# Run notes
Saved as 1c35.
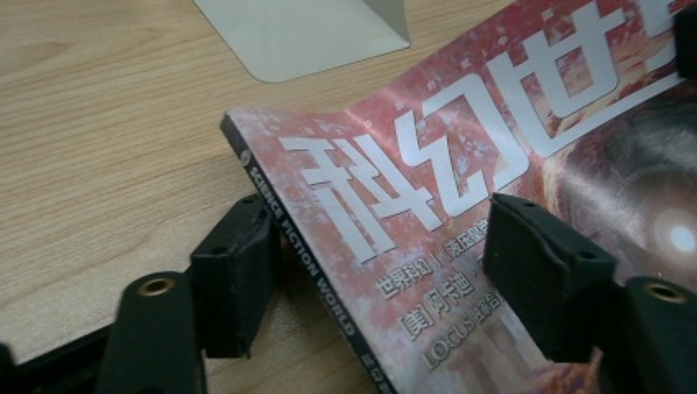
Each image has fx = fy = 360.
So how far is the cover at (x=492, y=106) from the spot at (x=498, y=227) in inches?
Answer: 2.4
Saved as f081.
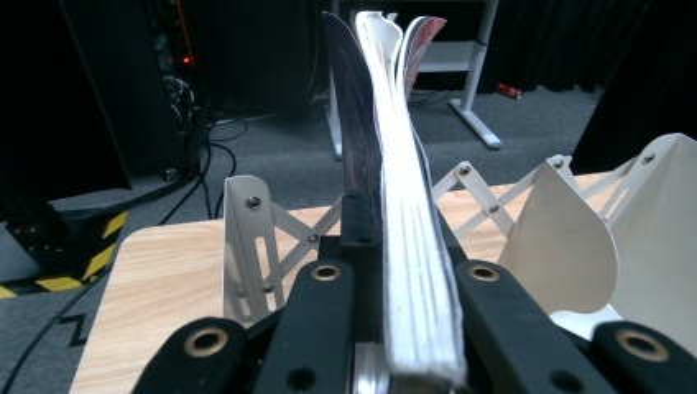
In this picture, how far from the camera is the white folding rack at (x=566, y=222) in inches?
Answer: 10.1
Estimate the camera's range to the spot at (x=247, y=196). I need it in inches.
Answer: 8.8
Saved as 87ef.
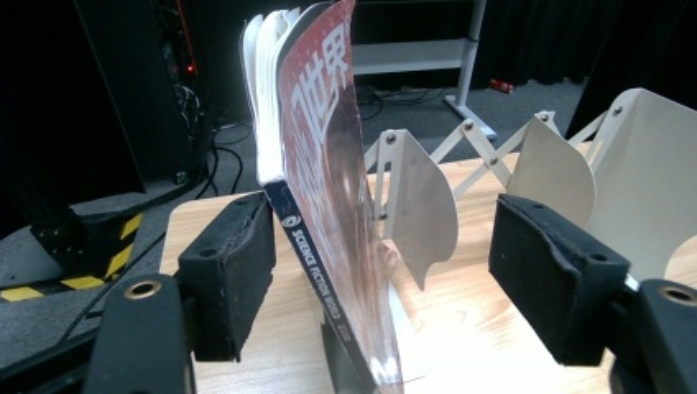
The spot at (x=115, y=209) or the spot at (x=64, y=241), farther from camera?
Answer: spot at (x=115, y=209)
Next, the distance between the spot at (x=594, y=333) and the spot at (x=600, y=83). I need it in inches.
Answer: 64.5
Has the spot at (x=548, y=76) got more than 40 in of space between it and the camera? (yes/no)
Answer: yes
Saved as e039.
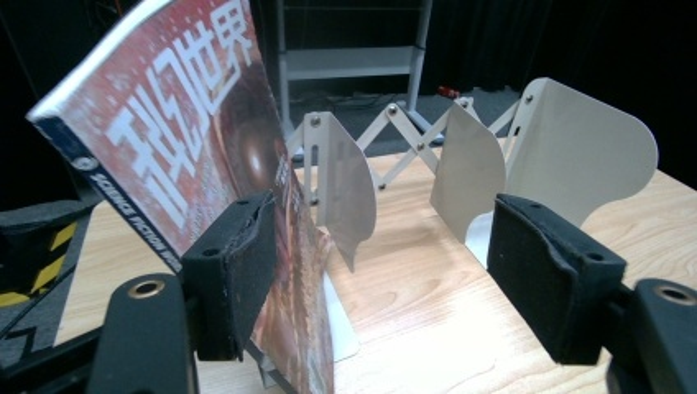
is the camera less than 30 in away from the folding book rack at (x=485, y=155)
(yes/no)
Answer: yes
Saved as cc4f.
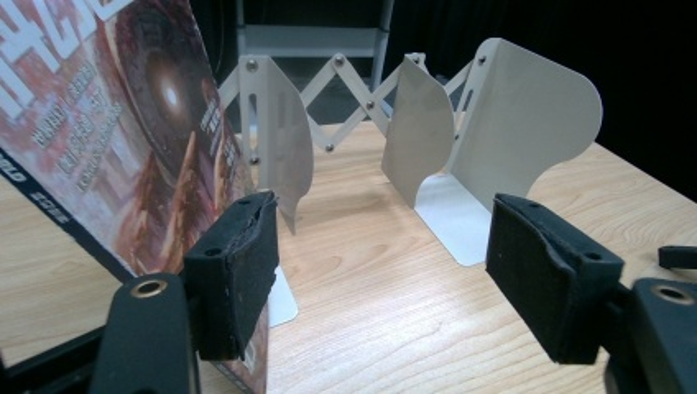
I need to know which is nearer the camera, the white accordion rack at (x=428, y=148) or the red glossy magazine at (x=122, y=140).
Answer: red glossy magazine
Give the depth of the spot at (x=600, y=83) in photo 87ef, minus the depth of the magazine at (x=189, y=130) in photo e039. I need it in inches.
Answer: 47.1
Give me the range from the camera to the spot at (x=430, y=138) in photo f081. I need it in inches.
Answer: 69.2
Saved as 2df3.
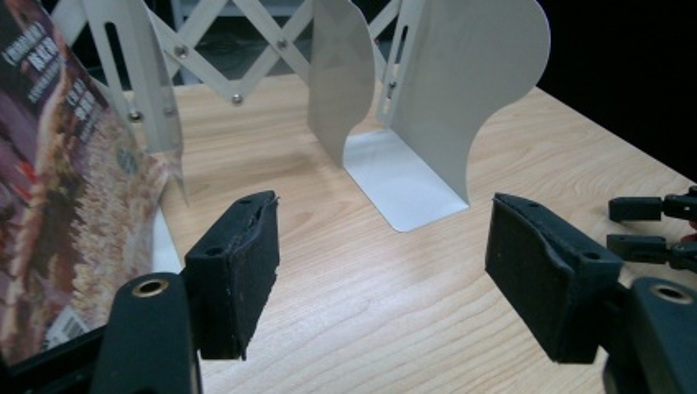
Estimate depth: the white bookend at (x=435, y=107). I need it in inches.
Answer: 13.3
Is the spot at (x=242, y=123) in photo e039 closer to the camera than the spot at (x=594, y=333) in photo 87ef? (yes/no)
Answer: no
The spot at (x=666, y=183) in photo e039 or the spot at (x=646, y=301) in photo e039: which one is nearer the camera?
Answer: spot at (x=646, y=301) in photo e039
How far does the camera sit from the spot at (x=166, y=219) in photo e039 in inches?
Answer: 4.6
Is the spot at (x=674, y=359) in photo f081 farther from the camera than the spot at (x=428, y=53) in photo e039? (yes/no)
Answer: no
